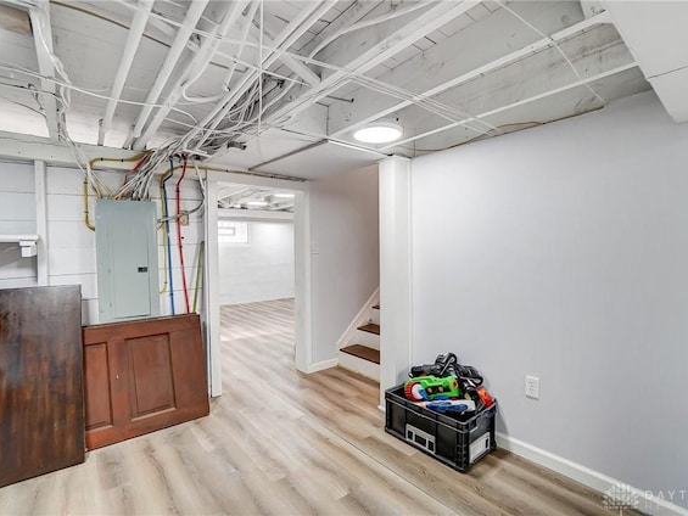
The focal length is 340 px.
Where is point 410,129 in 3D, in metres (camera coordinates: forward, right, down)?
(2.30, 0.46, -0.87)

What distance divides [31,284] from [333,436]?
7.64ft

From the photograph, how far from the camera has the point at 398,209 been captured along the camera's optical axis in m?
2.62

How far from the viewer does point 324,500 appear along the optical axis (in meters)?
1.79

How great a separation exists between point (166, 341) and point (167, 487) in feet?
3.54

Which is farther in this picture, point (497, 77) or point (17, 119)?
point (17, 119)

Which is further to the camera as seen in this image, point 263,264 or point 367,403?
point 263,264

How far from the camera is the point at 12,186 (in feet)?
7.47

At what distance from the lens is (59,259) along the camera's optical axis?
2436 mm

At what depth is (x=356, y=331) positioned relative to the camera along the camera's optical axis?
401 centimetres

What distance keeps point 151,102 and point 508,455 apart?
2831mm

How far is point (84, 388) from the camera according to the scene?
231 cm

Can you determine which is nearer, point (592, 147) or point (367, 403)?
point (592, 147)

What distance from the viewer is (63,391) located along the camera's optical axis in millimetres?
2182

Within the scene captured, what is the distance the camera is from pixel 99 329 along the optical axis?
2.43 m

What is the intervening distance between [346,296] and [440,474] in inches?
86.8

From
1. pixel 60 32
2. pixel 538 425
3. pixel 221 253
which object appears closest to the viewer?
pixel 60 32

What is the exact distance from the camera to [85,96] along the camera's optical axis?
203cm

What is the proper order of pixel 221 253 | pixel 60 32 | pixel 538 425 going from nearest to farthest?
pixel 60 32
pixel 538 425
pixel 221 253

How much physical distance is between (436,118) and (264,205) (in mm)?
6210

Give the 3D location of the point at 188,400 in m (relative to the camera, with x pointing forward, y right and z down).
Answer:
(2.66, -1.21, 1.11)

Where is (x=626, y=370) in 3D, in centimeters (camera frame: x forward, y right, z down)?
(172, 145, 58)

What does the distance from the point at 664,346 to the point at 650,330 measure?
84 millimetres
